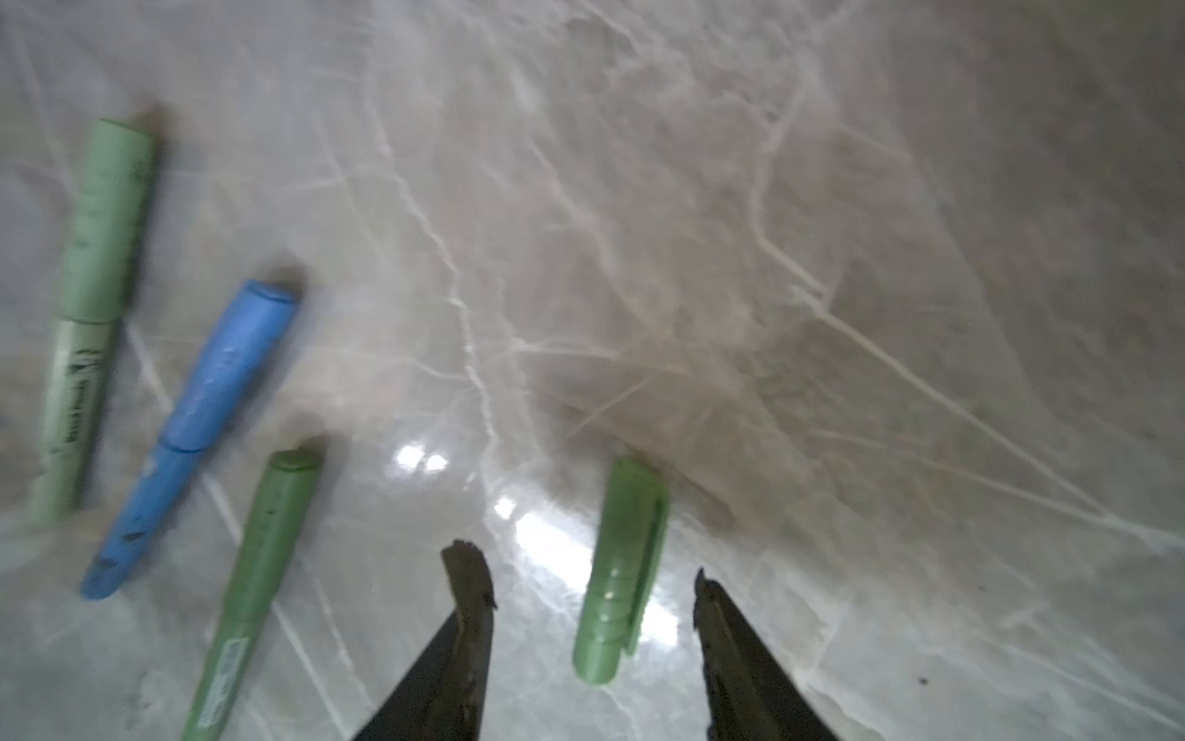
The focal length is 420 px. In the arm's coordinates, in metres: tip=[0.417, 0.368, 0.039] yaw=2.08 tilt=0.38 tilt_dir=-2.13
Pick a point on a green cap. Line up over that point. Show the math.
Green cap: pixel (631, 507)
Where the gripper would land: (598, 565)
Error right in the picture: about 0.008 m
Error up in the picture: about 0.016 m
Picture right, in the arm's axes = (cos(yaw), sin(yaw)) = (cos(2.08), sin(2.08)) = (-0.487, 0.873)
Picture up, in the arm's axes = (-sin(yaw), cos(yaw)) = (-0.873, -0.487)
Move = error right * picture right + error up * picture up = 0.008 * (-0.487, 0.873) + 0.016 * (-0.873, -0.487) = (-0.018, -0.001) m
Target = tip + move = (0.417, 0.368) + (-0.018, -0.001) = (0.399, 0.367) m
Length of the move = sqrt((-0.018)^2 + (-0.001)^2) = 0.018 m
Already lined up (within 0.02 m)? 0.018 < 0.02, so yes
